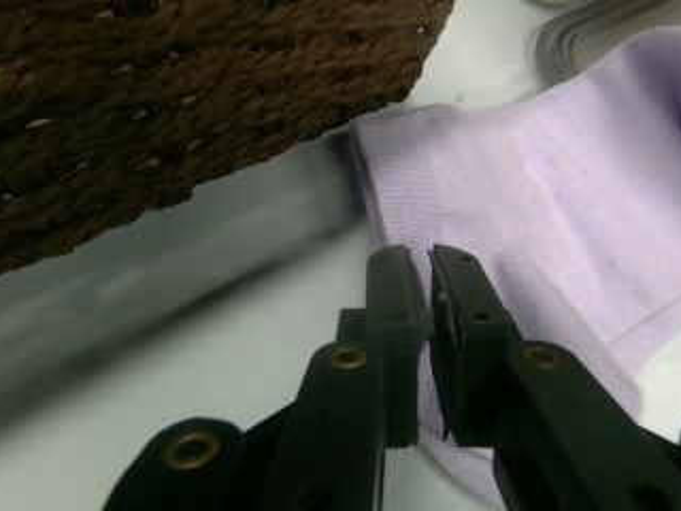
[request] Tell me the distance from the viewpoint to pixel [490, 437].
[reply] 7.1cm from the camera.
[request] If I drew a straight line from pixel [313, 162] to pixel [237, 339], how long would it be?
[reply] About 5.5cm, straight-line.
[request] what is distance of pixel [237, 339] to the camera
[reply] About 11.2cm.
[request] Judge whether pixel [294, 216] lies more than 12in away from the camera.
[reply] no
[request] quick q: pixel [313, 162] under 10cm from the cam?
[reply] no
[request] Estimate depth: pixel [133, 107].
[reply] Depth: 8.9cm.
